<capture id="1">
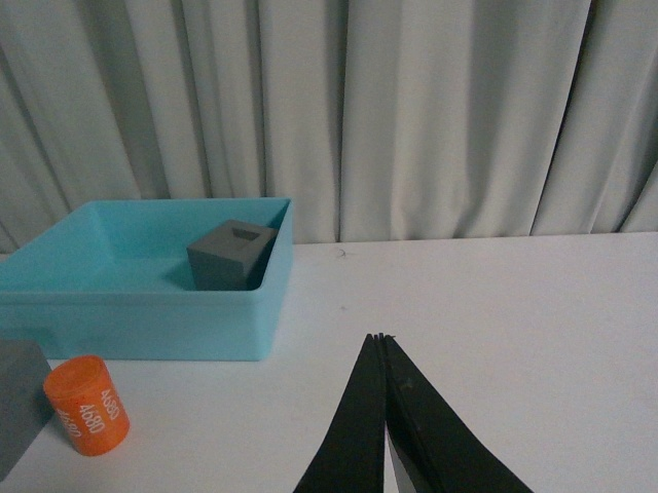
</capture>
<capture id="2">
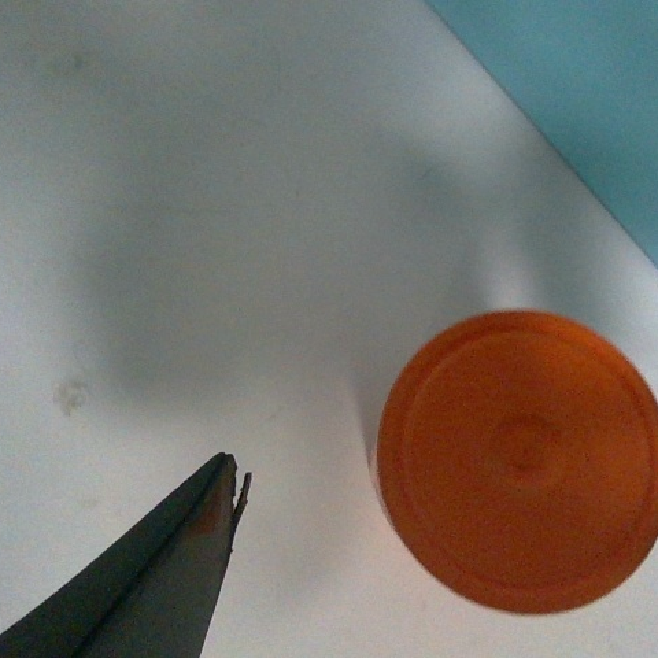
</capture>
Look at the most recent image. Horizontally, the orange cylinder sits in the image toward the right.
